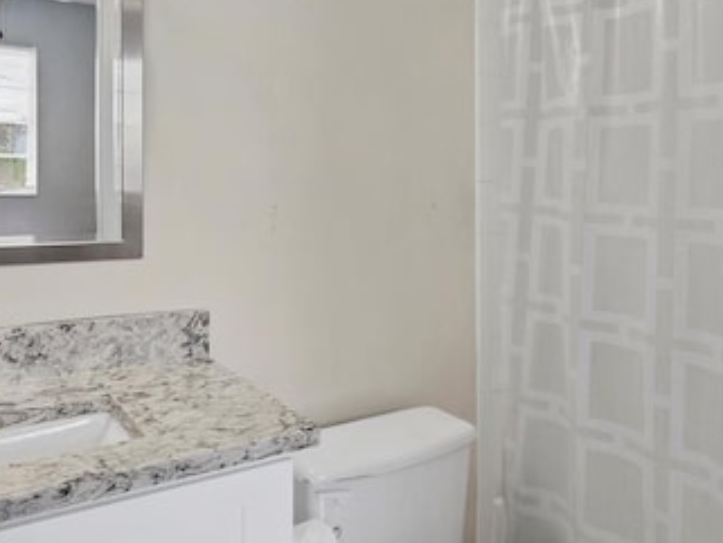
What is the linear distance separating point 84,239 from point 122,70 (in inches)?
13.0

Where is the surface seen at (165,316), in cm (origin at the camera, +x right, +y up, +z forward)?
(-38, -8, 143)

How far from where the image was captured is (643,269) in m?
1.45

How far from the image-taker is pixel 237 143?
1.48 m

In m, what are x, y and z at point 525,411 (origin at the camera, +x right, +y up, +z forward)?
(0.44, -0.36, 1.81)

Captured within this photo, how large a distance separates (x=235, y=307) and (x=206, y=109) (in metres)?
0.42

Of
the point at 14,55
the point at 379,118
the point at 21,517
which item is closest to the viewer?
the point at 21,517

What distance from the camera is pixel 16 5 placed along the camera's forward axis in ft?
4.24

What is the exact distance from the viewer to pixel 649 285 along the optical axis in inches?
56.6

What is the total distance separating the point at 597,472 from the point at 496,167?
2.59 feet

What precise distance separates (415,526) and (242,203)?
79 centimetres

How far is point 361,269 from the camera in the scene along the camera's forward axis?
1669 mm

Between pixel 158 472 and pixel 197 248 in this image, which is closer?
pixel 158 472

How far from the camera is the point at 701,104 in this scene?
4.20 feet

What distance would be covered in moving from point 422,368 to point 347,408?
23cm

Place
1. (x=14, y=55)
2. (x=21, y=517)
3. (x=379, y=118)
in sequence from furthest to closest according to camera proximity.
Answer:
(x=379, y=118) → (x=14, y=55) → (x=21, y=517)

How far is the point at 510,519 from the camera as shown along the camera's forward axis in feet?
6.20

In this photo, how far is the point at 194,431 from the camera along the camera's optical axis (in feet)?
3.48

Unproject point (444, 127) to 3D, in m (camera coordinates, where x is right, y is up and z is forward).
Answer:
(0.22, 0.38, 1.74)

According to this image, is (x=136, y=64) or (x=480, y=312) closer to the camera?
(x=136, y=64)

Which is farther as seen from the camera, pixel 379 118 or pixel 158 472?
pixel 379 118

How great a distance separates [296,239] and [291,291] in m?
0.12

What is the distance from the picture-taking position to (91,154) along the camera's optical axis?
4.48ft
